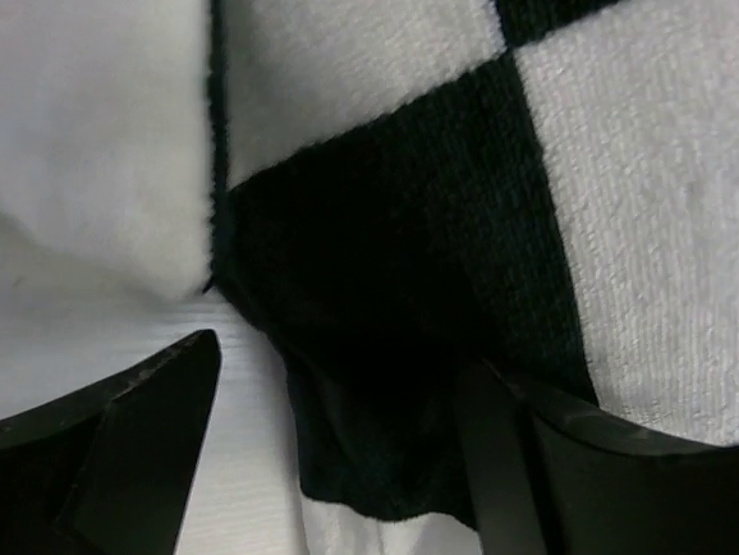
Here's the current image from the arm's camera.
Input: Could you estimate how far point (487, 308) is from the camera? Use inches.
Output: Approximately 4.2 inches.
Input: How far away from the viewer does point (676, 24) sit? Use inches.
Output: Approximately 3.6 inches.
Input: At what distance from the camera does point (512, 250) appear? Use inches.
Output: Approximately 4.1 inches.
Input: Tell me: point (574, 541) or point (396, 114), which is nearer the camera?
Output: Point (574, 541).
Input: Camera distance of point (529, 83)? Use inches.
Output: Approximately 3.7 inches.
